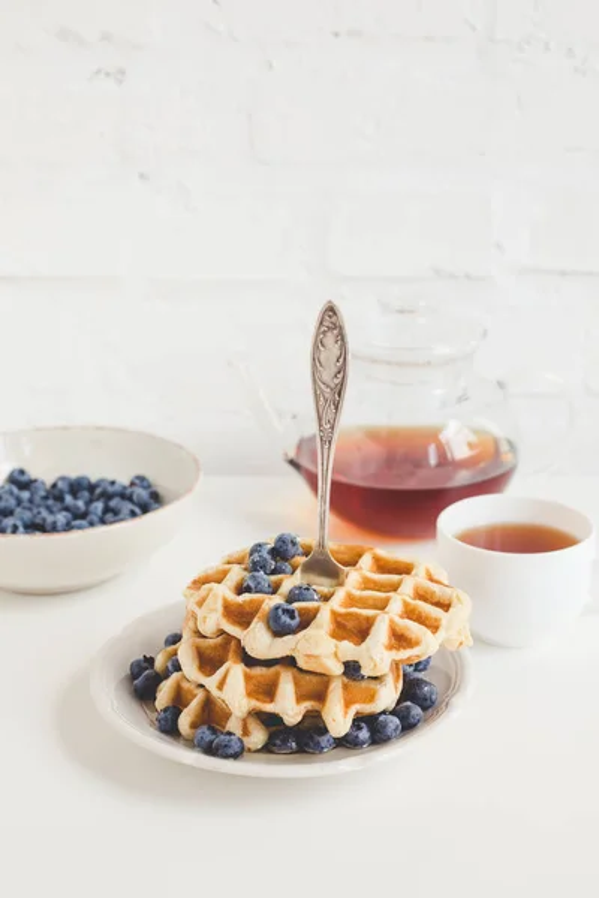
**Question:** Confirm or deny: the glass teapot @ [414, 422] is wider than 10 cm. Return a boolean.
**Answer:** True

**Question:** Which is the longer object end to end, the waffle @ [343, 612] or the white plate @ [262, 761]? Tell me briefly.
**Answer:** The white plate is larger.

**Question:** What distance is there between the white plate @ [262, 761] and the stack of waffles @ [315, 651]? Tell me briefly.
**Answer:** Around 5.4 cm.

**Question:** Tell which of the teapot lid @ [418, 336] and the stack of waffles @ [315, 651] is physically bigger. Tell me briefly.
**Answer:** It's the stack of waffles.

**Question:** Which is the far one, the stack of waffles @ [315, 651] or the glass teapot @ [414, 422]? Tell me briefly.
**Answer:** The glass teapot is farther.

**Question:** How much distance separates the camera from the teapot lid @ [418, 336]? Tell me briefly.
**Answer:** Depth: 105.5 cm.

